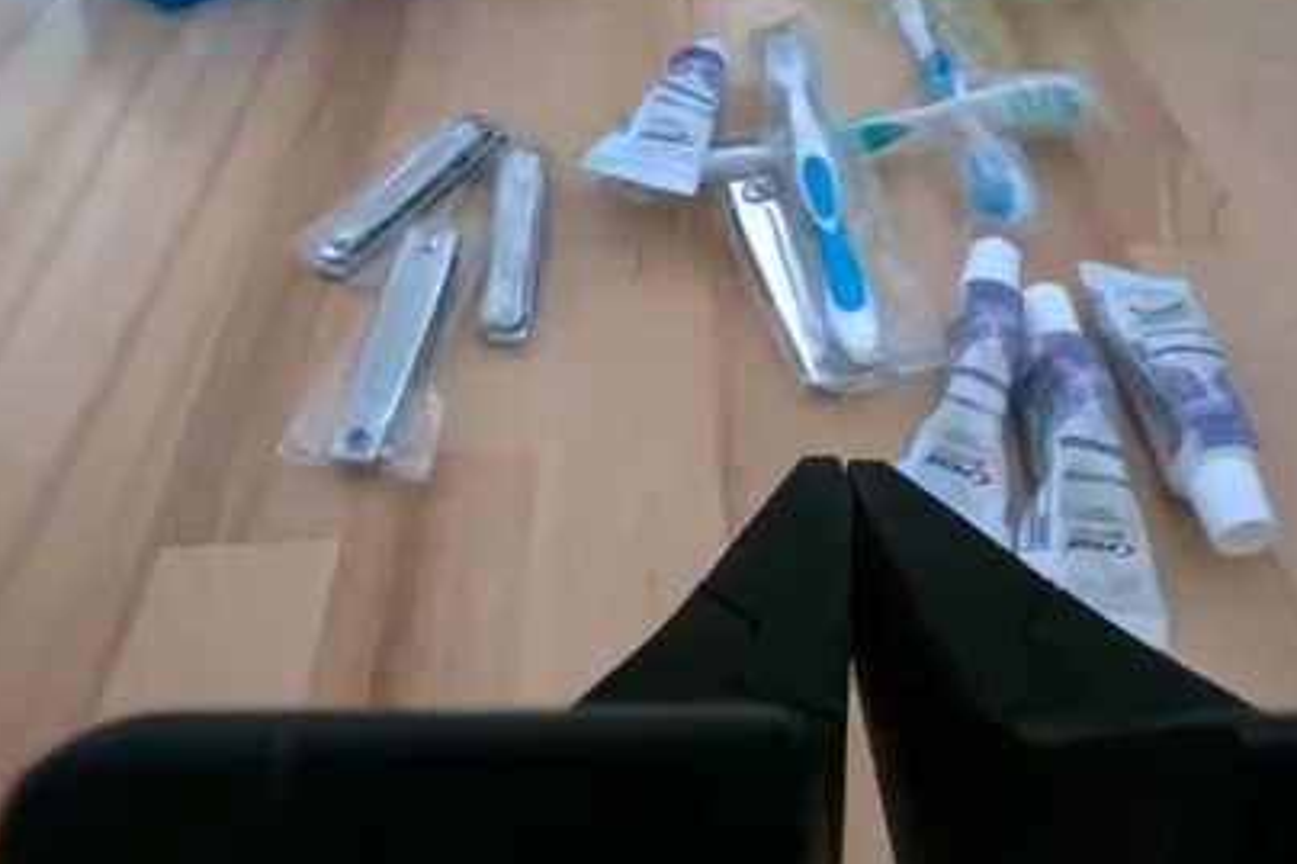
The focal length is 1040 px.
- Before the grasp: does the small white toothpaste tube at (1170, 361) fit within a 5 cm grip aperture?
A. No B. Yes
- B
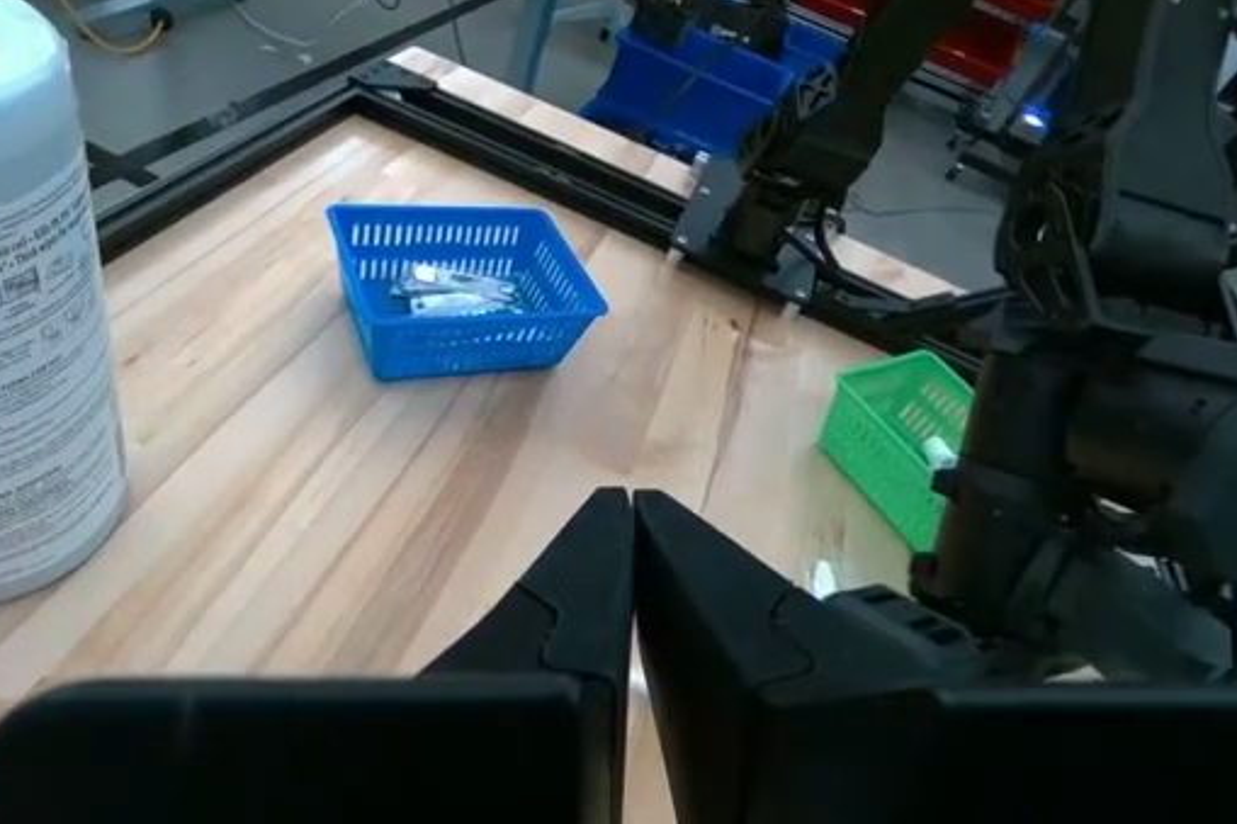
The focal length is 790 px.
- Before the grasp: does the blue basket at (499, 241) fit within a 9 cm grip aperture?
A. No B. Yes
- A
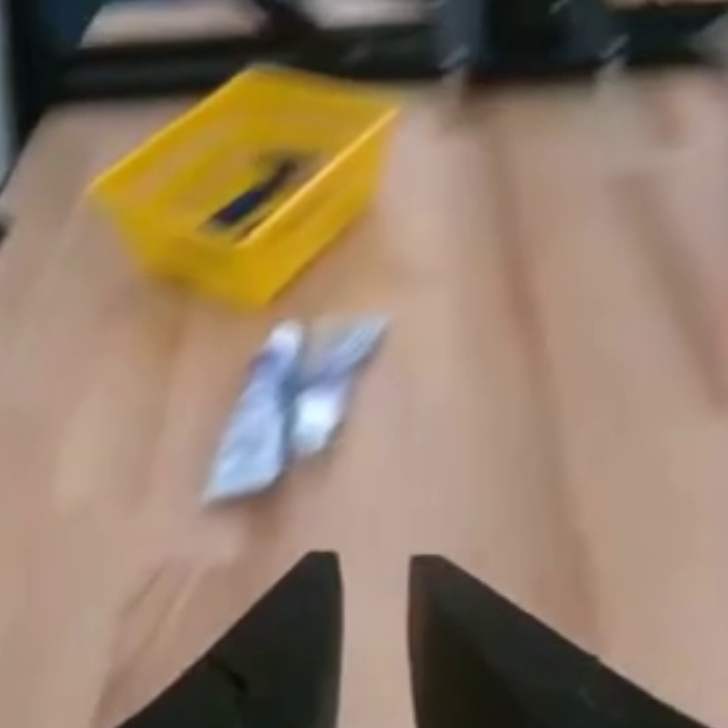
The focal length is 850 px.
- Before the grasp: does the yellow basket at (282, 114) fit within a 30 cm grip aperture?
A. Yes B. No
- A
